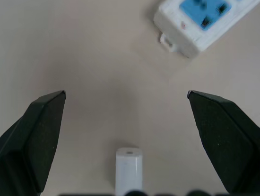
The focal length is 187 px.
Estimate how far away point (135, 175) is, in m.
0.16
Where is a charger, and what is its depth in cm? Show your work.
Pixel: (127, 169)
Endpoints: (115, 172), (142, 172)
Span in pixels = 142 - 115 = 27 px
True span ~ 2.4 cm
Depth = focal length * true span / span in pixels = 187 * 2.4 / 27 = 16.6 cm
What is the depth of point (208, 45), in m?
0.16
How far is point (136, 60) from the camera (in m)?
0.20
